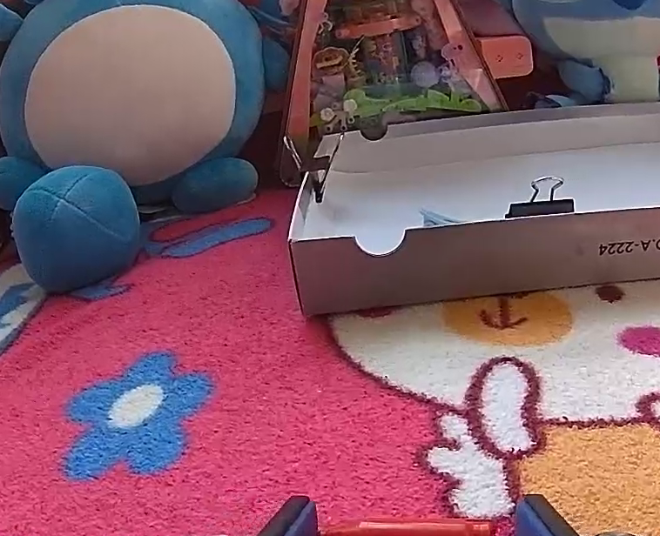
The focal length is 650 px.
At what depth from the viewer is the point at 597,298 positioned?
0.834ft

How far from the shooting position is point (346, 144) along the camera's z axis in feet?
1.538

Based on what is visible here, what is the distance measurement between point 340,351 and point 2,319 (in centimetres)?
21.4

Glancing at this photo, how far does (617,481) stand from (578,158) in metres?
0.316

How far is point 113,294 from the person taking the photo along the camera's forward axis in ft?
1.102

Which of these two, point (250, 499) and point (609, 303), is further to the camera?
point (609, 303)

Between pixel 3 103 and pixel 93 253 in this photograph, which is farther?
pixel 3 103

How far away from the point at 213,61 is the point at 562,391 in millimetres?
330

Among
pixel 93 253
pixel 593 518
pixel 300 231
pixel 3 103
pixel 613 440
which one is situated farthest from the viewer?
pixel 3 103

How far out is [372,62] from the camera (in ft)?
1.537

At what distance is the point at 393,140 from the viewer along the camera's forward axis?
1.527 feet

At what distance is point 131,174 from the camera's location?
0.434 meters

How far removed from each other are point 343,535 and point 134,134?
33.6 cm

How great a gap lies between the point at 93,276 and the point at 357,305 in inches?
6.68

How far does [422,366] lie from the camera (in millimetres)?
232

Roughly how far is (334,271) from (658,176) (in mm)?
243

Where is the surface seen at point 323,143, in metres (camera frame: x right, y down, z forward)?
(-0.006, -0.088, 0.453)

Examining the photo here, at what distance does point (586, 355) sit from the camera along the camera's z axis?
219mm

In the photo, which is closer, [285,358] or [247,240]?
[285,358]

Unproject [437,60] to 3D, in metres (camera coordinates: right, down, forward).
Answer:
(0.075, -0.155, 0.459)

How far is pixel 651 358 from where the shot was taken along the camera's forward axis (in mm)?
210

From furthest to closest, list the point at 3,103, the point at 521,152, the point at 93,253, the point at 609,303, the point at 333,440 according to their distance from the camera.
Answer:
1. the point at 521,152
2. the point at 3,103
3. the point at 93,253
4. the point at 609,303
5. the point at 333,440

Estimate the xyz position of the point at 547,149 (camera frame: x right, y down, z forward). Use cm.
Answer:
(15.7, -9.1, 45.6)
